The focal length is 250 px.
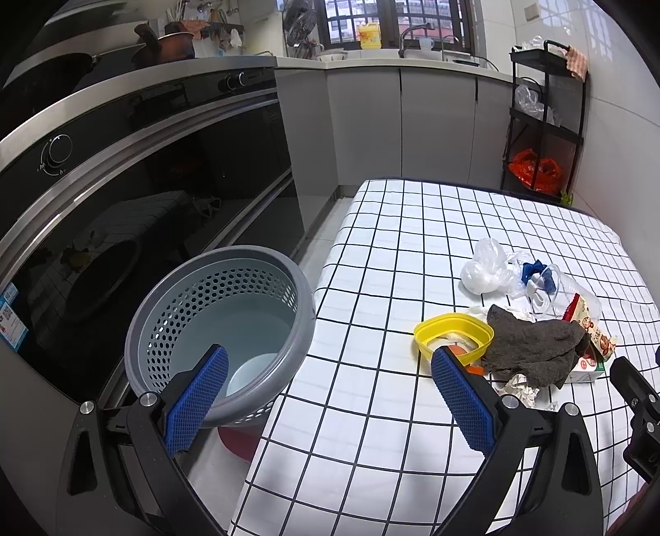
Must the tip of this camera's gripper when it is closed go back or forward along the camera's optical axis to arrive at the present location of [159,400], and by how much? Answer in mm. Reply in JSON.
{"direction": "back", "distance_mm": 69}

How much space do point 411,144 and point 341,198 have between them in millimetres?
501

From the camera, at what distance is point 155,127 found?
304mm

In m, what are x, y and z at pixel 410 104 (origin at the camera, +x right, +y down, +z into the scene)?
(0.365, -0.792, 0.920)

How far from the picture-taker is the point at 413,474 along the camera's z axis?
15.0 centimetres

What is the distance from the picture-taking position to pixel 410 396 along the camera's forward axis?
204 millimetres

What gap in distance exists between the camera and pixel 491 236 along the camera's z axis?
356 mm

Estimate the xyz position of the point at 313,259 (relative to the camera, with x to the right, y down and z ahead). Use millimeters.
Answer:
(-68, -73, 1028)

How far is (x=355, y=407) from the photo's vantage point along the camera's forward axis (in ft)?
0.67

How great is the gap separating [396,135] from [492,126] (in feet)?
1.60

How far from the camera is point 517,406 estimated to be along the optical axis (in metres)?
0.06

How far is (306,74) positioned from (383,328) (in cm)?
100.1

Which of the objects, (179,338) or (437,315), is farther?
(179,338)

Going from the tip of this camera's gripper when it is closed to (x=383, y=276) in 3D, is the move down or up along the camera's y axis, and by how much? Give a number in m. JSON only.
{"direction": "up", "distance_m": 0.036}

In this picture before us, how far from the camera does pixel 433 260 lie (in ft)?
1.09

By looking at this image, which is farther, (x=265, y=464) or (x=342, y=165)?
(x=342, y=165)

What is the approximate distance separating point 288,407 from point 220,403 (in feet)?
0.21

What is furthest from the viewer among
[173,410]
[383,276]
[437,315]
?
[383,276]

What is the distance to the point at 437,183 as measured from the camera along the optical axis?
50.0cm

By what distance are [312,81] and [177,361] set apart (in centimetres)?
108.0

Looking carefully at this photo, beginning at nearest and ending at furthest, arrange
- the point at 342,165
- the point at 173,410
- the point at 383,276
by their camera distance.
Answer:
the point at 173,410, the point at 383,276, the point at 342,165

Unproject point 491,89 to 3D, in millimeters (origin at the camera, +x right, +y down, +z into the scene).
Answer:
(716, -838, 718)

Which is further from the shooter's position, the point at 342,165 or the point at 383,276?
the point at 342,165

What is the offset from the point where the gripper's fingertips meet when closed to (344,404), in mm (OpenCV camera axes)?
(13, 80, 76)

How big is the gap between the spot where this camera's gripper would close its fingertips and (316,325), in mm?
143

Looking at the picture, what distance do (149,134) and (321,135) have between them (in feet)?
2.85

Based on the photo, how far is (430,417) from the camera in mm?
186
